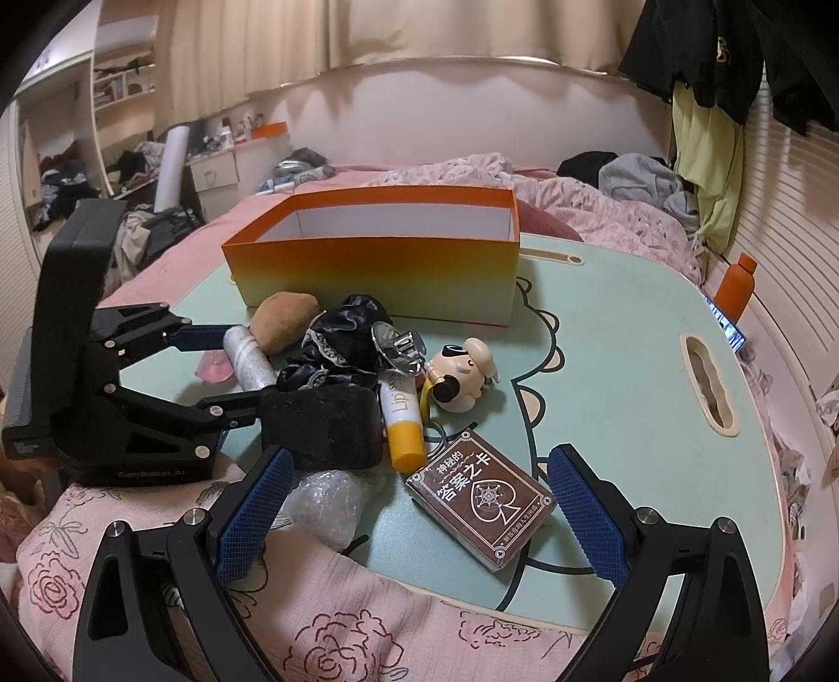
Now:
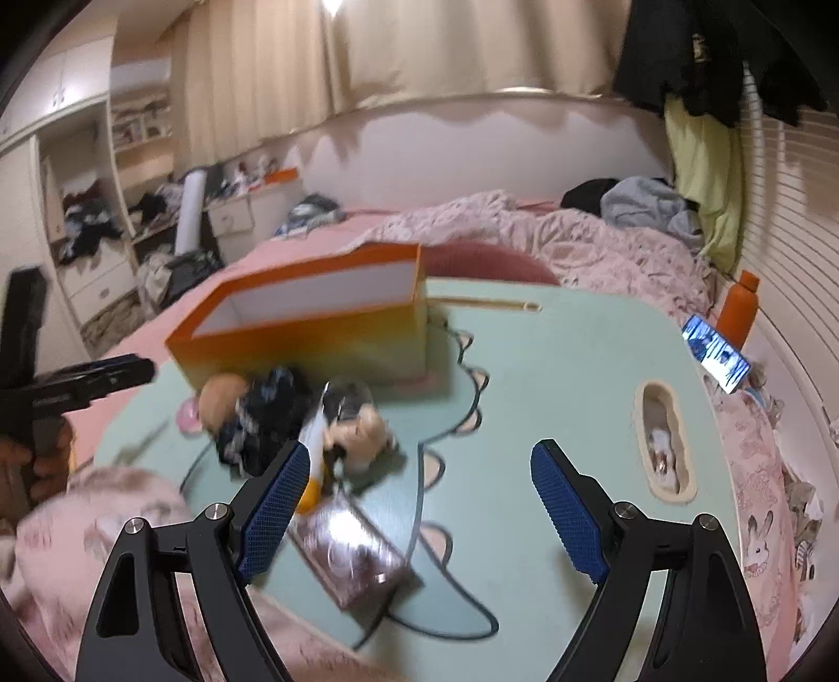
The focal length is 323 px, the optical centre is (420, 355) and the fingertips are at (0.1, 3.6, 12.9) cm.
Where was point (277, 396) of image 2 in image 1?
[366, 323]
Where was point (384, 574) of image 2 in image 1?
[536, 512]
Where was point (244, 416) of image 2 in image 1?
[321, 343]
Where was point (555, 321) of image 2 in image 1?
[598, 274]
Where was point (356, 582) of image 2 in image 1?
[512, 528]
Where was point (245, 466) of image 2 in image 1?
[329, 403]
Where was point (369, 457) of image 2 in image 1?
[476, 393]
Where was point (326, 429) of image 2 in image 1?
[429, 363]
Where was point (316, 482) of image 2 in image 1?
[415, 424]
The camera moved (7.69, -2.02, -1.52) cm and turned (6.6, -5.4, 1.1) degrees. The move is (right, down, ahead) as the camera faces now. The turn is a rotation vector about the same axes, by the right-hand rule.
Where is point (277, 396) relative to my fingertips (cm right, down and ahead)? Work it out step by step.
In image 1: (366, 323)
Lens distortion: too large to triangulate
Depth ~ 19.8 cm
Right of the camera ~ -9.5 cm
Down from the camera ~ 2.7 cm
Offset = (right, down, depth) - fingertips = (-9.5, 2.7, 19.8) - (0.1, 3.6, 12.9) = (-9.6, -0.9, 6.9) cm
Between the fingers? no
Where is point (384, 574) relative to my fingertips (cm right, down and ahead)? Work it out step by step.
In image 1: (536, 512)
Lens distortion: too large to triangulate
Depth ~ 12.0 cm
Right of the camera ~ -1.7 cm
Down from the camera ~ 9.8 cm
Offset = (right, down, depth) - fingertips = (-1.7, 9.8, 12.0) - (0.1, 3.6, 12.9) = (-1.8, 6.2, -0.9) cm
Between the fingers? no
